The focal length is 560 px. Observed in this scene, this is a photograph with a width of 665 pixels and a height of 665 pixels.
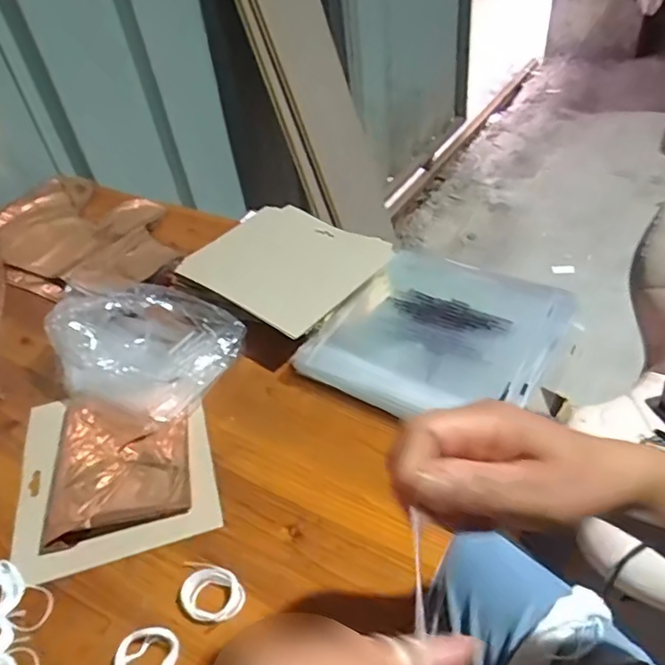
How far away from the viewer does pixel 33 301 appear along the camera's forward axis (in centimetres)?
69.1

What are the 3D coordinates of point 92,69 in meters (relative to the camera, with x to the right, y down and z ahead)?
(-0.465, -0.508, 1.074)

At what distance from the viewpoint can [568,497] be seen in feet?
0.79

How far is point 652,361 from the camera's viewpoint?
852 millimetres

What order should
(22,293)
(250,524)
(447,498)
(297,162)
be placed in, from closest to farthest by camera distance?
1. (447,498)
2. (250,524)
3. (22,293)
4. (297,162)

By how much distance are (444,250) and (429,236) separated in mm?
119

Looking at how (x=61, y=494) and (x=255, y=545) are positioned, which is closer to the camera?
(x=255, y=545)

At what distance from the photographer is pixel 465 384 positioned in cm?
51.2

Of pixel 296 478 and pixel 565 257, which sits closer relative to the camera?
pixel 296 478

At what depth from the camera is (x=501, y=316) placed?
567 mm

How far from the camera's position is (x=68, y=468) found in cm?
49.6

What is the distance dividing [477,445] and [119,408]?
390mm

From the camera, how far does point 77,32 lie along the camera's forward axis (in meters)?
1.02

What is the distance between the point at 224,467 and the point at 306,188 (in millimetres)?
1039

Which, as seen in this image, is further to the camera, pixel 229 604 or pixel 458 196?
pixel 458 196

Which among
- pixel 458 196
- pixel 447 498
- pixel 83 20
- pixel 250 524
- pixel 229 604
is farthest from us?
pixel 458 196

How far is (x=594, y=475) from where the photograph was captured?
0.25 m

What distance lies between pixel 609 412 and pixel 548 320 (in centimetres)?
35.4

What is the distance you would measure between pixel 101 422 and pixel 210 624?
22.7cm

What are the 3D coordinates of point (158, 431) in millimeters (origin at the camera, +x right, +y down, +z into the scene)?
(-161, 92, 513)

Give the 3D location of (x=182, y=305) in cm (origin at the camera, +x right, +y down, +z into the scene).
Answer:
(-15.8, -2.9, 58.4)

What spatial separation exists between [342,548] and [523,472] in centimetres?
22.3

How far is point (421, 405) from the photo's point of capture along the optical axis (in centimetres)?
49.6
